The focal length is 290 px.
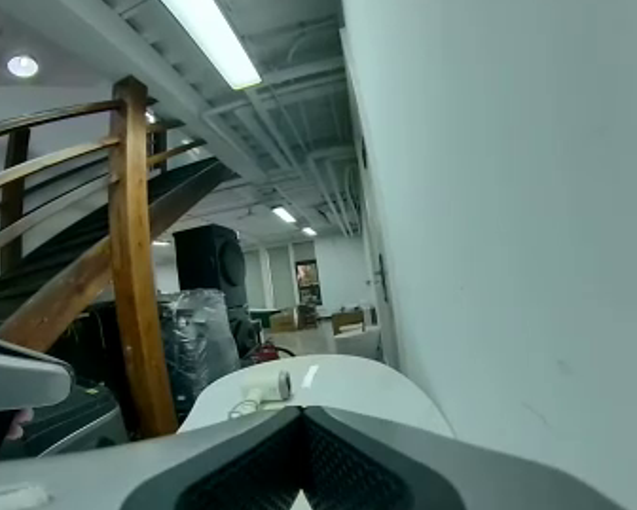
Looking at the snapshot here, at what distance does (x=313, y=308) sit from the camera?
13.303 ft

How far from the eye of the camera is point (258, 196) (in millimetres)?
3468

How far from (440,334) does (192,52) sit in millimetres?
1990

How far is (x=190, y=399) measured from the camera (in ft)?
5.166

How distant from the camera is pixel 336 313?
4.184 m

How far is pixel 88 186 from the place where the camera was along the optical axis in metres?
1.053

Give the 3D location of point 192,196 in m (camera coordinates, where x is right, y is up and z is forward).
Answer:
(-0.957, 0.457, 2.070)

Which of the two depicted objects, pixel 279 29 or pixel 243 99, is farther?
pixel 243 99

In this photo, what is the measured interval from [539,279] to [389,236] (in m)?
0.890

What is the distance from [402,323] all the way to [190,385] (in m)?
1.374

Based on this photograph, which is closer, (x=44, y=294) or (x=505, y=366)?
(x=505, y=366)

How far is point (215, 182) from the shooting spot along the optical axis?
2442mm

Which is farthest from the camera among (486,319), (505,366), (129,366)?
(129,366)

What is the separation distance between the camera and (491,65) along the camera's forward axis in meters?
0.179

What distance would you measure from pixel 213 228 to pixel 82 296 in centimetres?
155.2

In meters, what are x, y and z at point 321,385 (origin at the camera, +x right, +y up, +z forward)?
(0.009, -0.347, 0.720)

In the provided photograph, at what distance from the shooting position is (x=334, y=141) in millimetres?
2600

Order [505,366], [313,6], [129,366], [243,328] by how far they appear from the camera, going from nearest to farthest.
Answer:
1. [505,366]
2. [129,366]
3. [313,6]
4. [243,328]

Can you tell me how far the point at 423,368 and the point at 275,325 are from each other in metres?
3.580

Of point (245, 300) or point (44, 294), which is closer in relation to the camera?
point (44, 294)

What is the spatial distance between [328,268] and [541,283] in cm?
393.4

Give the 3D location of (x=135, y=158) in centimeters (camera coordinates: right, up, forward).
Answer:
(-93.7, 51.2, 130.0)

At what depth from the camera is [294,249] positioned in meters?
4.261
